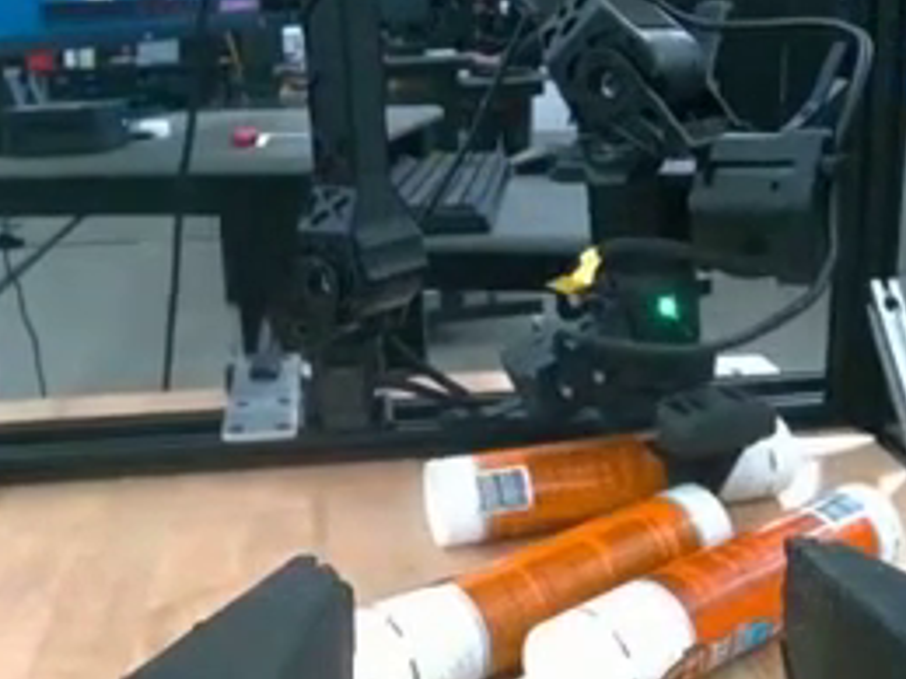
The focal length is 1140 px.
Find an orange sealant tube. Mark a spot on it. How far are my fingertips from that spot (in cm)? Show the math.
Where the fingertips would meet: at (558, 574), depth ≈ 11.0 cm
Orange sealant tube: at (690, 614), depth ≈ 48.4 cm
Forward = object depth - fingertip depth = 48.4 - 11.0 = 37.4 cm
Right of the fingertips ≈ 9.1 cm
Down from the fingertips ≈ 8.3 cm
Straight-line distance = √(forward² + right² + down²) = √(37.4² + 9.1² + 8.3²) = 39.4 cm
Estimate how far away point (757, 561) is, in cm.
52.1
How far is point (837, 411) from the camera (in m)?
0.802
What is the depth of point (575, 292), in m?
0.644
